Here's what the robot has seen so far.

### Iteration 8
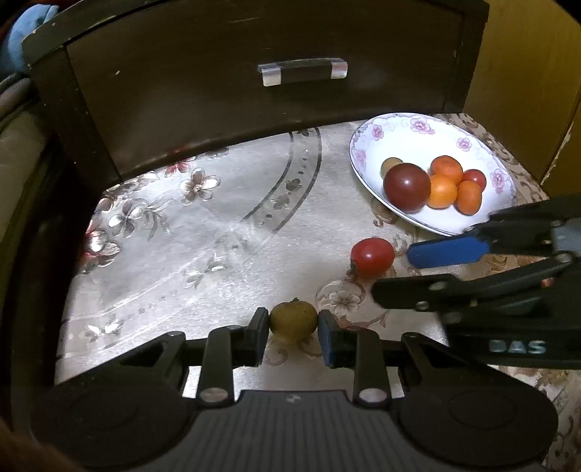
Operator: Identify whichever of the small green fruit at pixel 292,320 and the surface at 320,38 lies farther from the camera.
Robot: The surface at 320,38.
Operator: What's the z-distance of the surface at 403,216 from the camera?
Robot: 8 inches.
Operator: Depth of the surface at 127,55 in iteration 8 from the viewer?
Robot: 6 inches.
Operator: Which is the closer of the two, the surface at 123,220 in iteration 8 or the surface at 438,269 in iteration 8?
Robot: The surface at 438,269 in iteration 8.

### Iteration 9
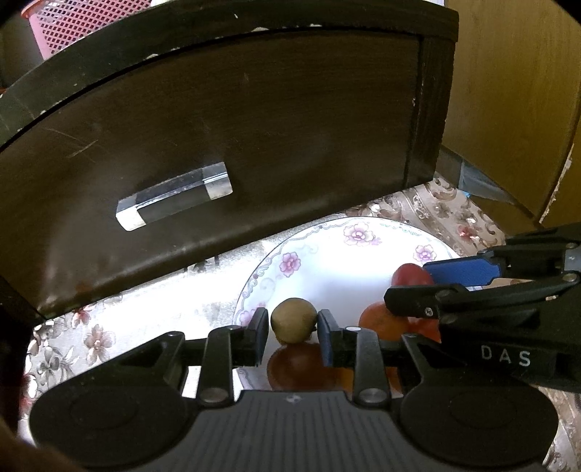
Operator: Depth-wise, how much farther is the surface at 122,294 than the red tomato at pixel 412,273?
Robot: 3 inches.

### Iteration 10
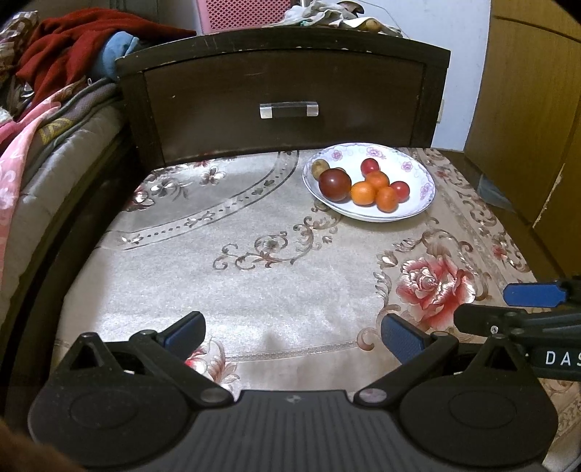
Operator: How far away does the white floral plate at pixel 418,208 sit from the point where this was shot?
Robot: 12 inches.
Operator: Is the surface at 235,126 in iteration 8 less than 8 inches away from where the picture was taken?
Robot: Nope.
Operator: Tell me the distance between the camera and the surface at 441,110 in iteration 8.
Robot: 13 inches.
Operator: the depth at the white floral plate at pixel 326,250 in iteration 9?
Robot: 9 inches.
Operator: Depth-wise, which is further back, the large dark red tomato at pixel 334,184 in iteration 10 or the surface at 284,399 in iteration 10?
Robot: The large dark red tomato at pixel 334,184 in iteration 10.
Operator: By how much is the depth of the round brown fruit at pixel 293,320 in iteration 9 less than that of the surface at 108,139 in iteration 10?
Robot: 8 inches.
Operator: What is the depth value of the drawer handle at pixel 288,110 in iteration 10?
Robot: 15 inches.
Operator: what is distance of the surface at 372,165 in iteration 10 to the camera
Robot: 14 inches.
